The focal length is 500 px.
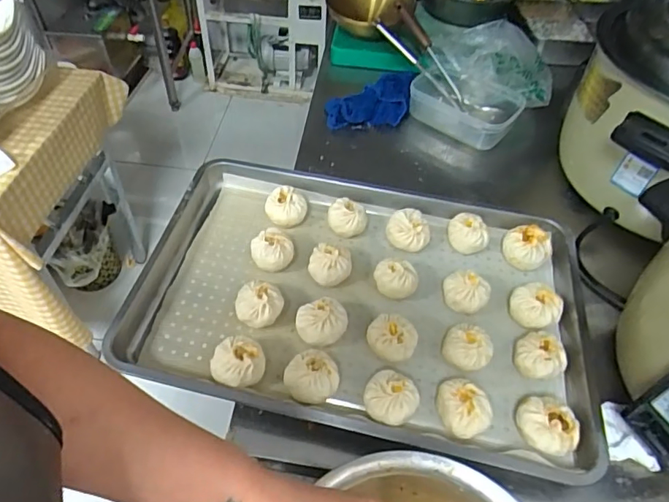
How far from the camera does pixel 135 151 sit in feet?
7.06

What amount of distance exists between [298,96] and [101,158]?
1177mm

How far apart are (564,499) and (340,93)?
2.675 feet

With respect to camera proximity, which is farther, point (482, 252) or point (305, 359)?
point (482, 252)

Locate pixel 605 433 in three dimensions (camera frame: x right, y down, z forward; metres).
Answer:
(0.314, 0.212, 0.618)

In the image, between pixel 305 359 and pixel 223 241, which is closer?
pixel 305 359

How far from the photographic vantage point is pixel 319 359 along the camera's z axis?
0.61 meters

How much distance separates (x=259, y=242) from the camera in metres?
0.72

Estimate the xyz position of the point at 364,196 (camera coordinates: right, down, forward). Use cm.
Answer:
(4.7, -8.9, 81.6)

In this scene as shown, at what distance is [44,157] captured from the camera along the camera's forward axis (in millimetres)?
1035

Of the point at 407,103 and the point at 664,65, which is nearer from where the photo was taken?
the point at 664,65

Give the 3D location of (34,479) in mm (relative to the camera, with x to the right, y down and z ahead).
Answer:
(-147, 112, 243)

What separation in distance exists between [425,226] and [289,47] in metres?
1.67

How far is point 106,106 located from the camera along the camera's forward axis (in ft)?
4.14

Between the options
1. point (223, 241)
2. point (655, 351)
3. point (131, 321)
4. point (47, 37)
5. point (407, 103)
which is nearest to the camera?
point (655, 351)

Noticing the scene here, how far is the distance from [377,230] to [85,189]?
862mm

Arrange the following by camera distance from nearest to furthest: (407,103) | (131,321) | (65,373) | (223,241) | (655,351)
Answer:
1. (65,373)
2. (655,351)
3. (131,321)
4. (223,241)
5. (407,103)

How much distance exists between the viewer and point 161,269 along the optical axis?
2.315 feet

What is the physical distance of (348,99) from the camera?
0.99 meters

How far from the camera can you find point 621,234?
80.4cm

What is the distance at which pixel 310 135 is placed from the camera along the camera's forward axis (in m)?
0.96

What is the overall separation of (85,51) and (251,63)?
73.8 cm

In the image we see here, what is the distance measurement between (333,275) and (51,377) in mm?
425
